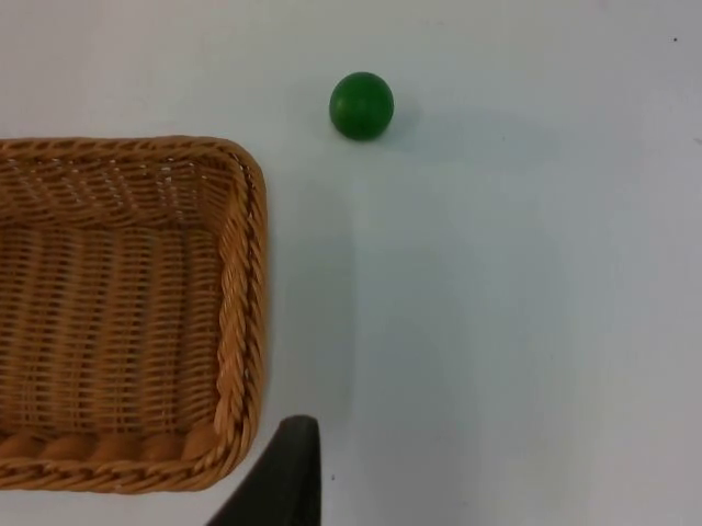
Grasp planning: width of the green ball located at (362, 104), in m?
0.042 metres
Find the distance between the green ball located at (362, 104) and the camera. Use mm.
431 millimetres
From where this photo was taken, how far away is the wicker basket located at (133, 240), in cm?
41.6 centimetres
